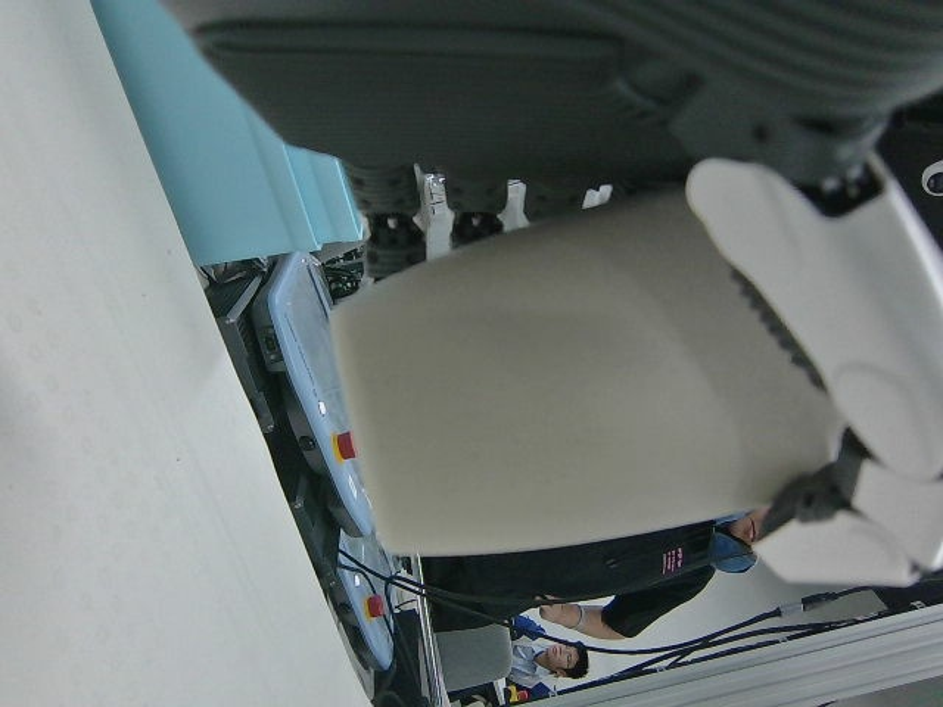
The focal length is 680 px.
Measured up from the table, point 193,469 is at 0.0 centimetres.
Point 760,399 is 23.4 centimetres above the table.
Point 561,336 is 20.7 centimetres above the table.
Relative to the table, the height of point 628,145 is 22.0 centimetres.
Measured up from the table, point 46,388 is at 0.0 centimetres.
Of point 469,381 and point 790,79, point 790,79 is higher.
